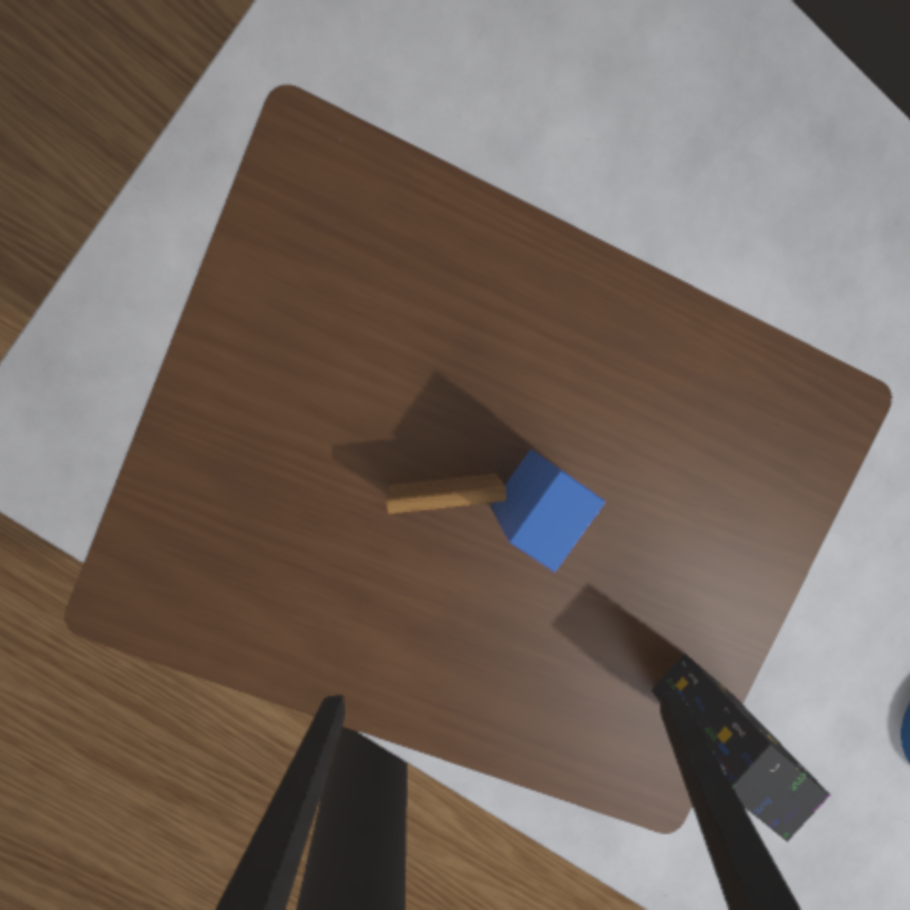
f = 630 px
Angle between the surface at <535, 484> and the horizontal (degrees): 90
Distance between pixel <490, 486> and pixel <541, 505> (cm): 4.9
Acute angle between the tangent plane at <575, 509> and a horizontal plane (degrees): 0
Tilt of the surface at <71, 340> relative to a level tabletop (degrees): 0
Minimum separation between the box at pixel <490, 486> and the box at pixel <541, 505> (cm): 0.4
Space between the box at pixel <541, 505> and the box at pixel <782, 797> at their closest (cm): 14.3
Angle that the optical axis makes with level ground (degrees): 81
